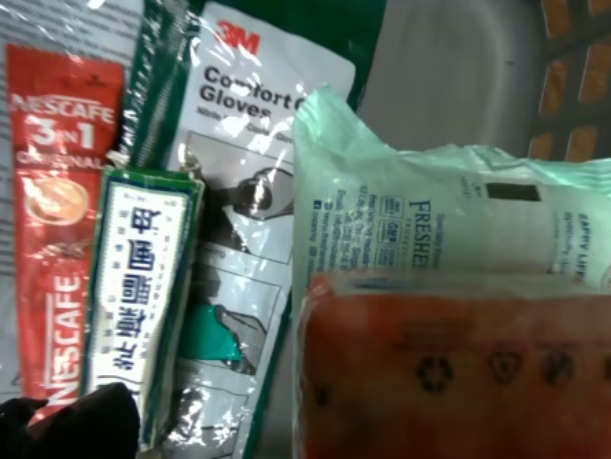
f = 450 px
If the pale green printed plastic packet near (445, 208) were picked up and set down at the glossy red packet near (63, 87), it would have traveled across the image to the left.
The pale green printed plastic packet near (445, 208) is the target; the vertical direction the glossy red packet near (63, 87) needs to travel in the image is down.
Distance to the camera of the pale green printed plastic packet near (445, 208), compared with the glossy red packet near (63, 87): closer.
